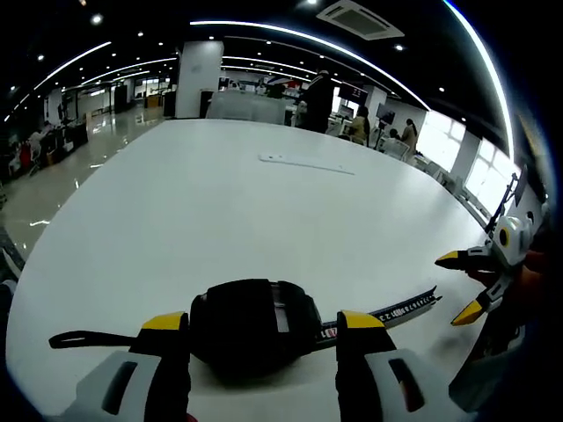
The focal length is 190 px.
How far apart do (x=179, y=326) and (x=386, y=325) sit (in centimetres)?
21.6

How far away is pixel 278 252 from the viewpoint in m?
0.230

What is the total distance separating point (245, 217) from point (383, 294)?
0.729 ft

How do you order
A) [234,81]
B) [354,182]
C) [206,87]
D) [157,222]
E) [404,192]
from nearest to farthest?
[157,222] → [354,182] → [404,192] → [206,87] → [234,81]

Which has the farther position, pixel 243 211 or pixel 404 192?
pixel 404 192

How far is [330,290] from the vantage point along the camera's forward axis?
0.650ft

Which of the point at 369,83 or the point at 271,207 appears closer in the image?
the point at 271,207

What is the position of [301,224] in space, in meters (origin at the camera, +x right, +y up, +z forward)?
(0.045, -0.002, 0.283)

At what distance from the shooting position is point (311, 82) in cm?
231.9

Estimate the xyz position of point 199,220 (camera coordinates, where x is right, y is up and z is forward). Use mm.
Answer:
(-101, 4, 247)

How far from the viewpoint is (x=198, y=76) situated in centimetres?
376.7

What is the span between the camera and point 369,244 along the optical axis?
27.5cm

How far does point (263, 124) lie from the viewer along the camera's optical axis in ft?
2.904

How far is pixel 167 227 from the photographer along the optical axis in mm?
225

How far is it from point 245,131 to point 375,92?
6.493m

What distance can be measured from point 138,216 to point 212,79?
574.5 cm

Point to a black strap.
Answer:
[89,338]

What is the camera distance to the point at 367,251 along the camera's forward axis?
26.1 centimetres
